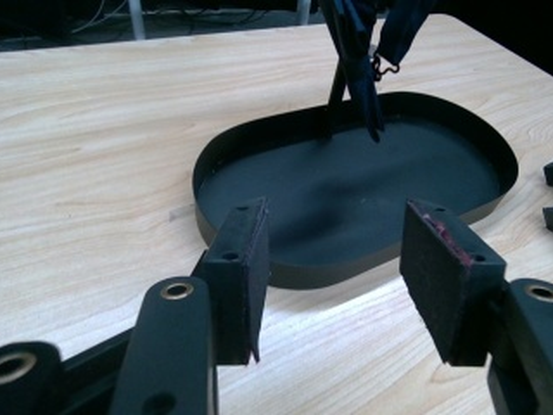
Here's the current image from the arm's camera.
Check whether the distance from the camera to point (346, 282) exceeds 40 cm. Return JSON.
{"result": false}
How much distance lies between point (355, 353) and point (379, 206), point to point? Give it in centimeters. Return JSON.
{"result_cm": 12.8}
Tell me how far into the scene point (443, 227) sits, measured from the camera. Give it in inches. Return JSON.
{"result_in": 3.3}
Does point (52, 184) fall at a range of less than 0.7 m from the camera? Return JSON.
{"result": true}
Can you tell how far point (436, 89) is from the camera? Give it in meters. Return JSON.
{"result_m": 0.459}
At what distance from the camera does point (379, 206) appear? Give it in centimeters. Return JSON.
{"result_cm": 31.0}
